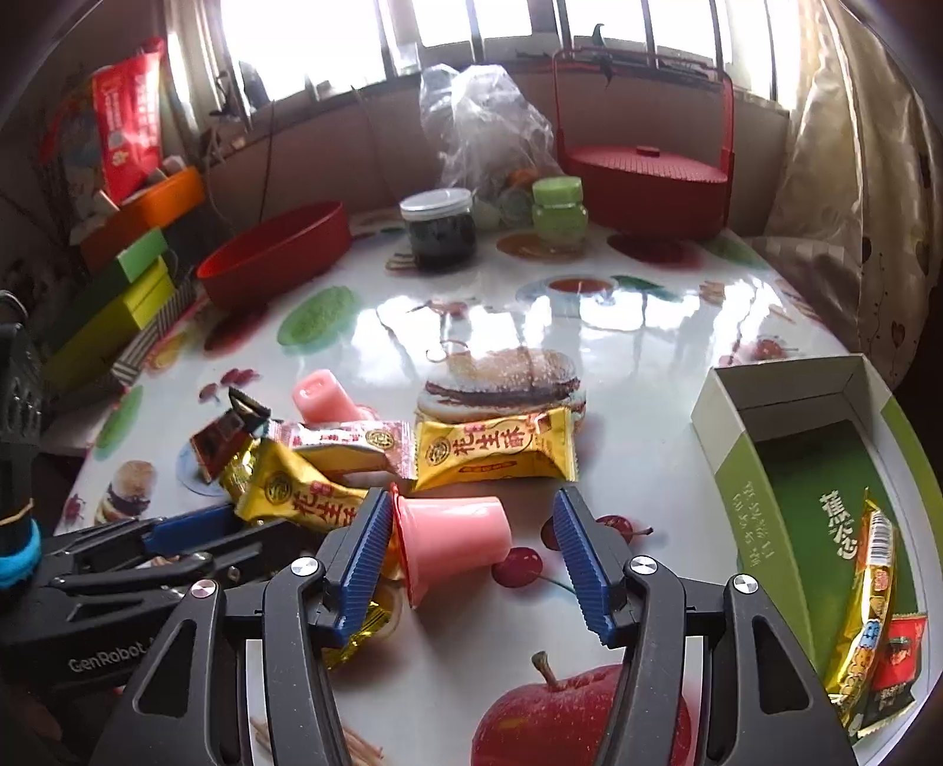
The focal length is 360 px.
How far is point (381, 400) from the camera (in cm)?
21.5
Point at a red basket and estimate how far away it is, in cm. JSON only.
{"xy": [646, 192], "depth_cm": 29.9}
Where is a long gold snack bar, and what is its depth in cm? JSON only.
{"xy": [518, 445], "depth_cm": 15.1}
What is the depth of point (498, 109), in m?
0.313
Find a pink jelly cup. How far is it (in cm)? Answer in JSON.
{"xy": [447, 535], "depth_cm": 11.9}
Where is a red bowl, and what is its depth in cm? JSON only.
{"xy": [286, 251], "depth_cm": 32.7}
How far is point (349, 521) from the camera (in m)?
0.138
